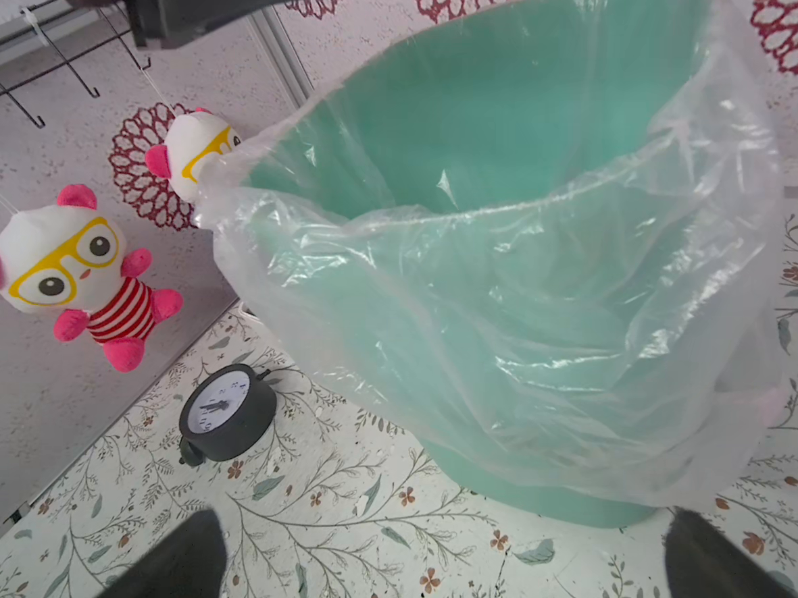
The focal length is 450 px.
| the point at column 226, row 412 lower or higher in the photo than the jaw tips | Higher. |
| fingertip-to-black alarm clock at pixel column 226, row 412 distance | 438 mm. |
